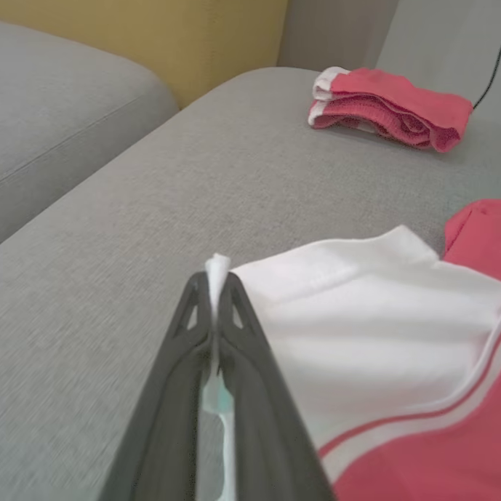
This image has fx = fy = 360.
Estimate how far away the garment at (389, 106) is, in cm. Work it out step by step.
True size ≈ 15.7 cm
Edges: (313, 92), (467, 122)
Apparent size = √((467 − 313)² + (122 − 92)²) = 157 px
Depth = focal length × true size ÷ apparent size = 360 × 15.7 ÷ 157 = 36.0 cm
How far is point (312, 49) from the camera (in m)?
0.74
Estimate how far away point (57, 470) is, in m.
0.15
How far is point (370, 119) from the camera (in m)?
0.34
